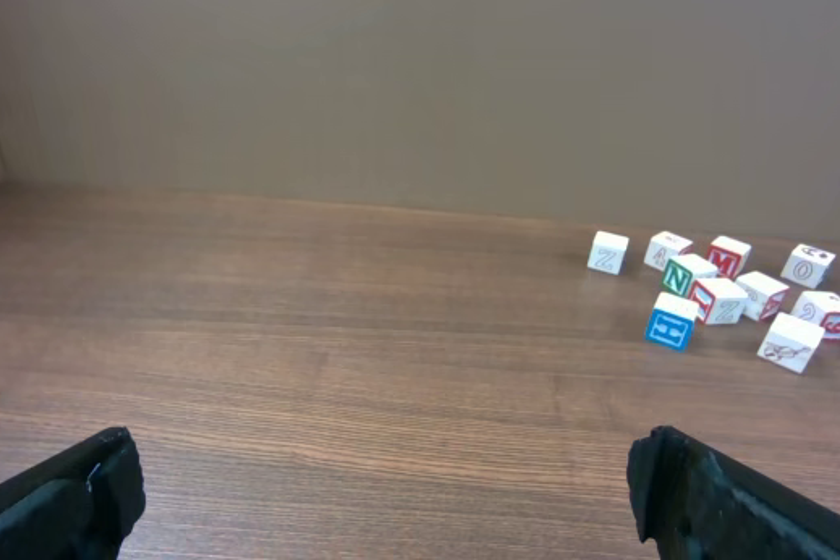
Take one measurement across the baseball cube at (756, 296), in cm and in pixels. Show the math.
Real size ≈ 4.0 cm
Opposite edges: (747, 316), (766, 275)
Size in the image = √((766 - 747)² + (316 - 275)²) = 45 px
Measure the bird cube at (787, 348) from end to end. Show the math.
Real size ≈ 3.7 cm
Opposite edges: (779, 364), (801, 321)
Size in the image = √((801 - 779)² + (364 - 321)²) = 48 px
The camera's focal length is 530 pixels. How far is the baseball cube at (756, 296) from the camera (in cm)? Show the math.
Distance from the camera = focal length × real size / size in the image = 530 × 4.0 / 45 = 47.1 cm
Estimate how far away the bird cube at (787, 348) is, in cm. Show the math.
Distance from the camera = focal length × real size / size in the image = 530 × 3.7 / 48 = 40.9 cm
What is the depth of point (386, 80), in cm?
56.7
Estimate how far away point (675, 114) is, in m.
0.555
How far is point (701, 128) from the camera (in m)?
0.560
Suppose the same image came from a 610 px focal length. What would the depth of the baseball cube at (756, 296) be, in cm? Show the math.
Distance from the camera = focal length × real size / size in the image = 610 × 4.0 / 45 = 54.2 cm
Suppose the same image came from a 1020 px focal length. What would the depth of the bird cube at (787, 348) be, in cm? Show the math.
Distance from the camera = focal length × real size / size in the image = 1020 × 3.7 / 48 = 78.6 cm
